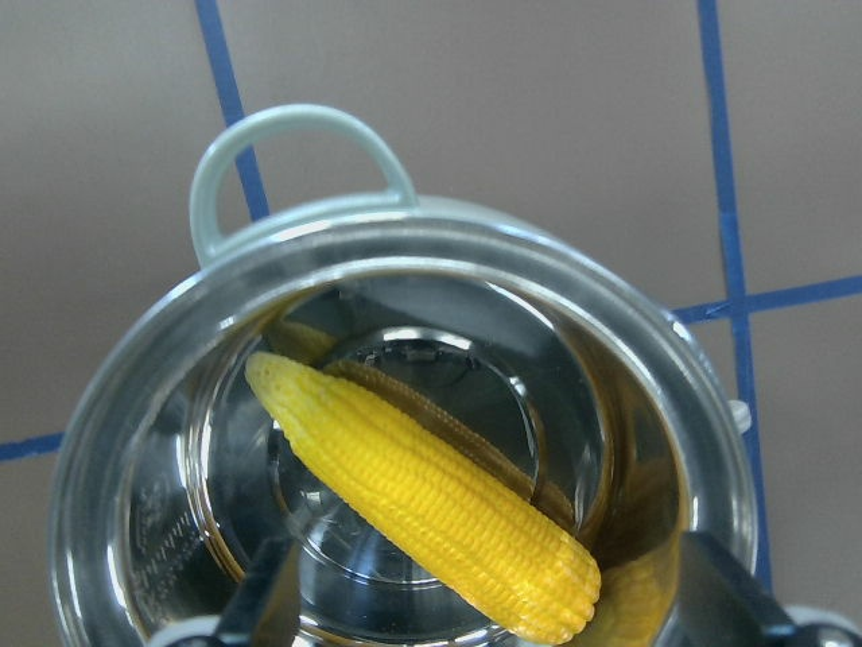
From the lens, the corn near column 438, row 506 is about 0.249m away.
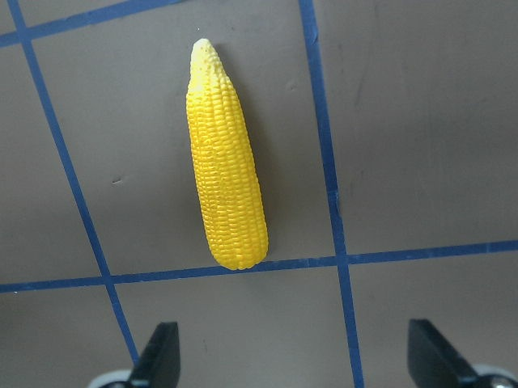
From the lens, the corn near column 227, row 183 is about 0.285m away.
